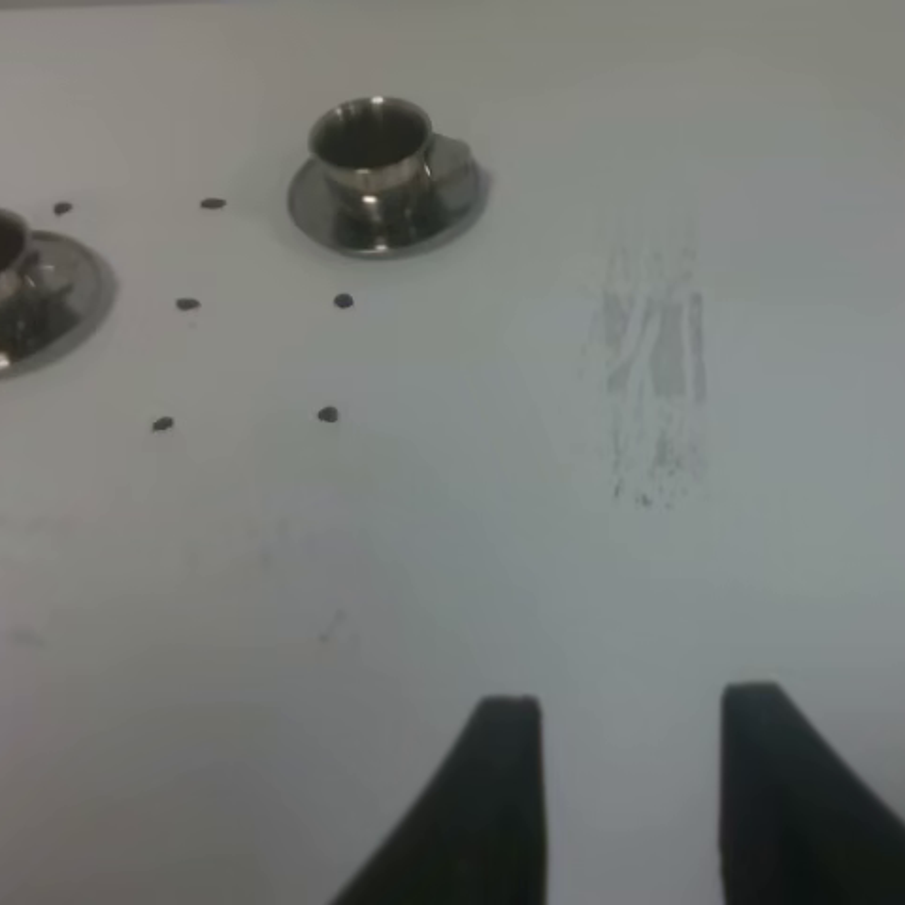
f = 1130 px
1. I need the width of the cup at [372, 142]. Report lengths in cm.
That'd be about 5.2 centimeters.
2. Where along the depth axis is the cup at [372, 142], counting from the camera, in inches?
Roughly 21.8 inches from the viewpoint.
